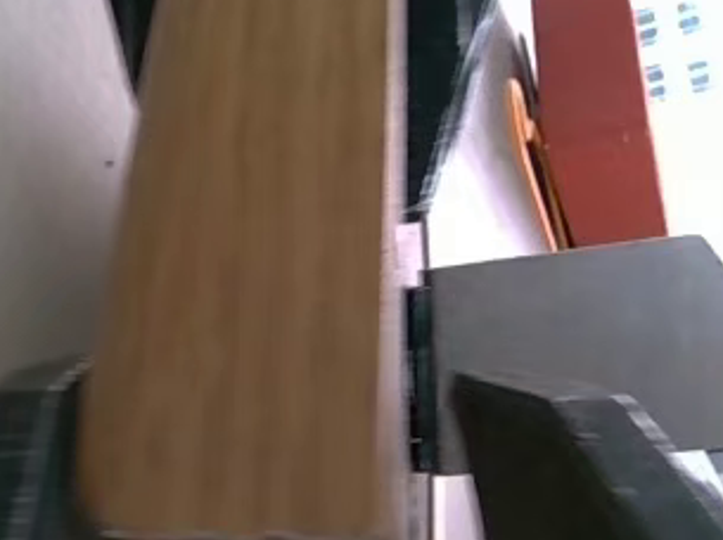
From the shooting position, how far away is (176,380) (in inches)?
3.10

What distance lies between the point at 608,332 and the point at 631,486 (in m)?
0.074

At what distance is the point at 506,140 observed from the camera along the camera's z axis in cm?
54.7

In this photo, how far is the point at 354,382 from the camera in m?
0.078

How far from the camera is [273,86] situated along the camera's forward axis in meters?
0.094

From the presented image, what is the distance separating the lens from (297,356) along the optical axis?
7.9cm

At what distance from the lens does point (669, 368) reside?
0.481ft

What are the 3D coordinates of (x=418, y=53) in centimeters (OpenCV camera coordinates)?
(0.6, -2.5, 11.3)

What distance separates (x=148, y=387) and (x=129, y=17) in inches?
2.23

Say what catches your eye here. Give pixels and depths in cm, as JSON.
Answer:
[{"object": "wood bar", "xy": [252, 228], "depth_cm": 8.6}]

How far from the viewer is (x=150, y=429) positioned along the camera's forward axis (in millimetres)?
77

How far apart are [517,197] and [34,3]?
41.6 cm

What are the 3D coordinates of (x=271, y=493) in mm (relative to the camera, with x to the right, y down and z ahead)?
(-7, 18, 74)

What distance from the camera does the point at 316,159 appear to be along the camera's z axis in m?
0.089
